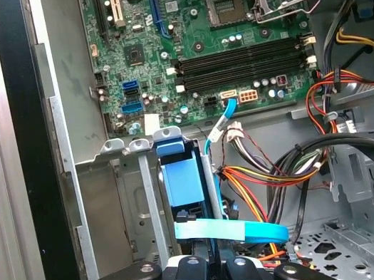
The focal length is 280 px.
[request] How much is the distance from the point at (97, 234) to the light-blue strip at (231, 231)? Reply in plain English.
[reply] Close to 14.4 cm.
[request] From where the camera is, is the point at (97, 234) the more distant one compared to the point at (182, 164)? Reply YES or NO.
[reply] YES
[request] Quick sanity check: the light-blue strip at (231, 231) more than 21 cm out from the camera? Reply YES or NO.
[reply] NO
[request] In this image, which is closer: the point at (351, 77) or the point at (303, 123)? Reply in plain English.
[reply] Pretty sure it's the point at (351, 77).
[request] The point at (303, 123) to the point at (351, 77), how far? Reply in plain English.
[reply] I'd say 7.1 cm.
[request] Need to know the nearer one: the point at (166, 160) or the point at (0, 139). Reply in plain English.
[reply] The point at (166, 160) sits closer.
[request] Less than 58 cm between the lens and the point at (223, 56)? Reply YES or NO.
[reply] YES
